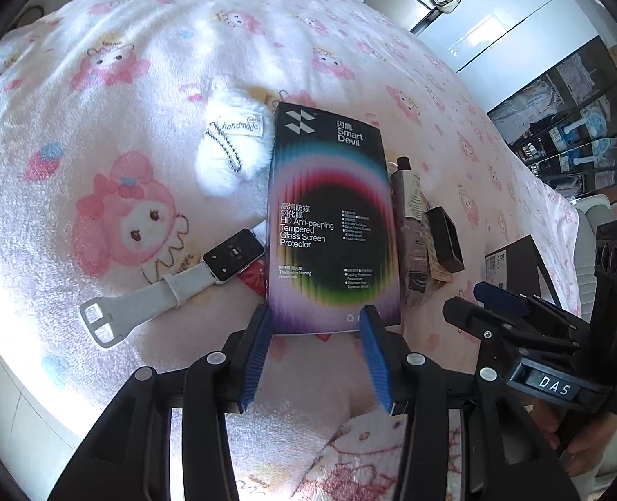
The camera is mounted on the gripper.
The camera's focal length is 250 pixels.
camera distance: pixel (x=454, y=101) less than pixel (x=317, y=339)? Yes or no?
no

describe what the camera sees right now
Black gripper jaws with blue tips are at a dark, colorful Smart Devil screen protector box on a cartoon-print blanket, with a pale-strapped watch, a fluffy white item and a small bottle around it, and another gripper at the right.

From the camera's point of view, is pixel (x=182, y=349) more than 54 mm away? Yes or no?
yes

What's the depth of the screen protector box located at (x=329, y=223) in this frame? Answer in millimeters.
approximately 179 mm

Depth order question: does pixel (x=526, y=254) come after pixel (x=161, y=75) going away from the camera? Yes or no?
yes

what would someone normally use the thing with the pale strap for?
It's worn on the wrist to tell the time and likely track activity.

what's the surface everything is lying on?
A soft pink cartoon-print blanket

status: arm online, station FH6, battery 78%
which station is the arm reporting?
Station FH6

